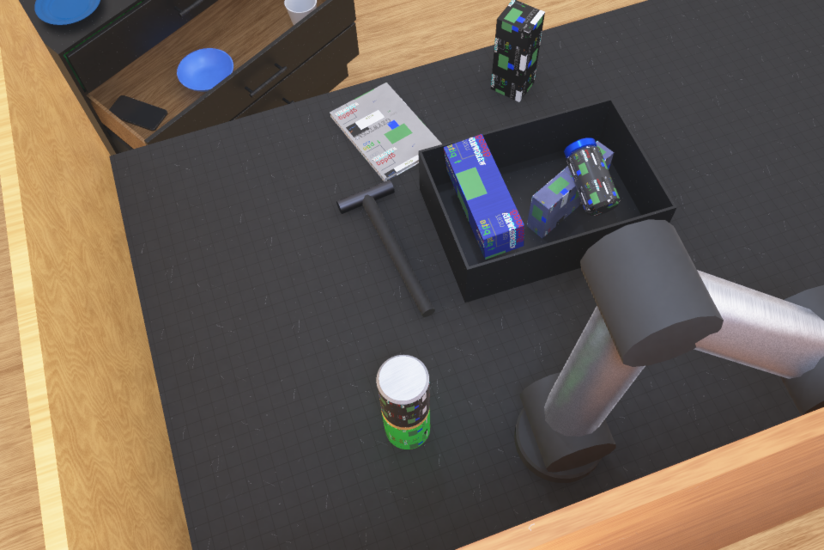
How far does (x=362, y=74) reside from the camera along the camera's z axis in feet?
8.590

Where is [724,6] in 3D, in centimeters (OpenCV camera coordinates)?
(69.2, -59.5, 171.9)

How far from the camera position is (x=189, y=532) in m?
1.201

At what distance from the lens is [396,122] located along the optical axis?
157.0cm

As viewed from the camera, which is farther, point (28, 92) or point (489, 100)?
point (489, 100)

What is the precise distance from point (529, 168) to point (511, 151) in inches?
2.30

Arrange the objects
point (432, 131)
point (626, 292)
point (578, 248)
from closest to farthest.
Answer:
point (626, 292), point (578, 248), point (432, 131)

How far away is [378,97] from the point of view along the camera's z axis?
1.603m

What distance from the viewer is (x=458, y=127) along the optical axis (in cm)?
157.4

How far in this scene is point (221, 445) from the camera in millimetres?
1266

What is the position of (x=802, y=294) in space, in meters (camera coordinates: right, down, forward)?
(0.445, 0.022, 0.881)

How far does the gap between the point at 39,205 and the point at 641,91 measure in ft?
3.848

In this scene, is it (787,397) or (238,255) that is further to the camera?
(238,255)

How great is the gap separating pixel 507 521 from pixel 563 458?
15.6 cm

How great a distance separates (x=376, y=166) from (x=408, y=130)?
0.358 ft

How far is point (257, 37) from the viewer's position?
2.142 metres

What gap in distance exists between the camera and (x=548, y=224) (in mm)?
1410

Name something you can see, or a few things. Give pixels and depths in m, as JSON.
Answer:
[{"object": "can", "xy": [403, 390], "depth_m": 1.071}, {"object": "book", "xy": [384, 131], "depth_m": 1.560}]
